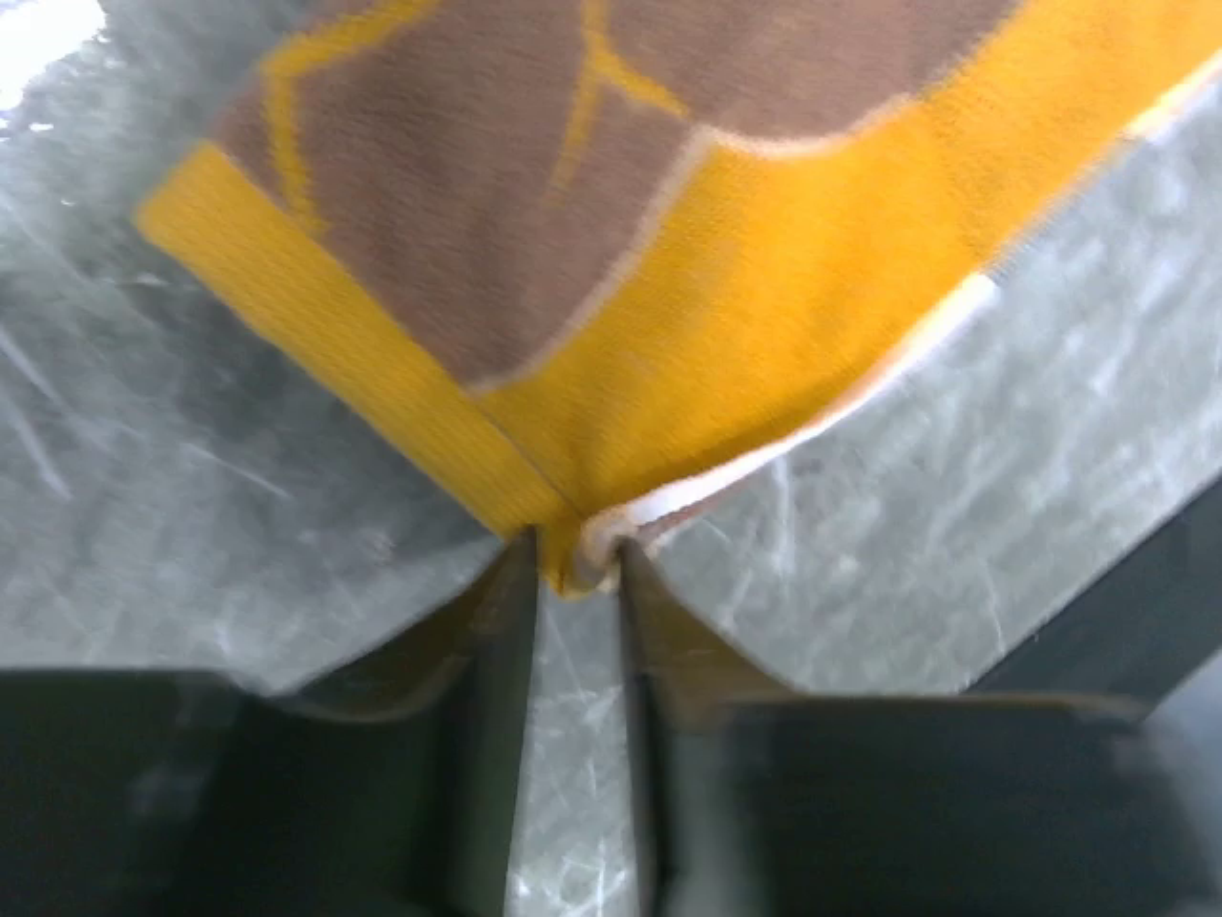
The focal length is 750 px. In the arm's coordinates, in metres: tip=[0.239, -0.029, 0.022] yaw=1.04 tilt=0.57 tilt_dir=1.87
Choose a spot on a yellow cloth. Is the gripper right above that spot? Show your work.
Yellow cloth: pixel (778, 239)
Going straight down, the gripper lands at: (561, 527)
Error right in the image ≈ 0.045 m
Error up in the image ≈ 0.057 m
Image right, in the arm's axes = (cos(yaw), sin(yaw)) = (cos(1.04), sin(1.04)) = (0.506, 0.862)
Image up, in the arm's axes = (-sin(yaw), cos(yaw)) = (-0.862, 0.506)
Move = error right × image right + error up × image up = 0.045 × (0.506, 0.862) + 0.057 × (-0.862, 0.506) = (-0.026, 0.068) m
New position = tip + move = (0.239, -0.029) + (-0.026, 0.068) = (0.213, 0.039) m
Length of the move = √((-0.026)² + 0.068²) = 0.073 m
Lined up (within 0.02 m)? 0.073 ≥ 0.02, so no
